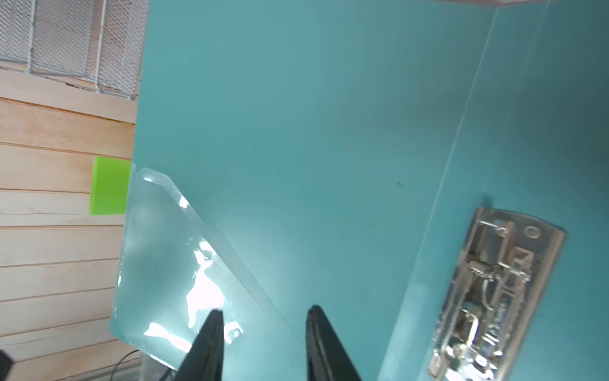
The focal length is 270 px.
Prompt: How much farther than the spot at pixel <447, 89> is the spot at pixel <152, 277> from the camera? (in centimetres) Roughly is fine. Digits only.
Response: 3

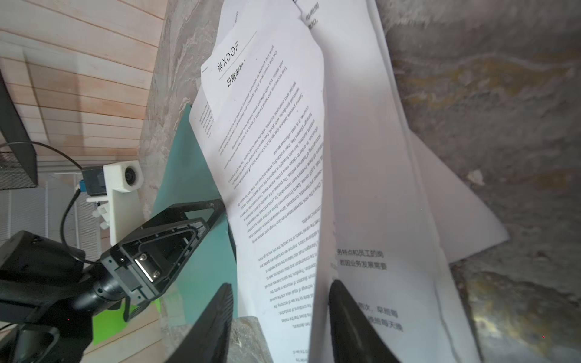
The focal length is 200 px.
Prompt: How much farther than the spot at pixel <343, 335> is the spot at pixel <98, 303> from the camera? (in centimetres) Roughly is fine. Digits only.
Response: 16

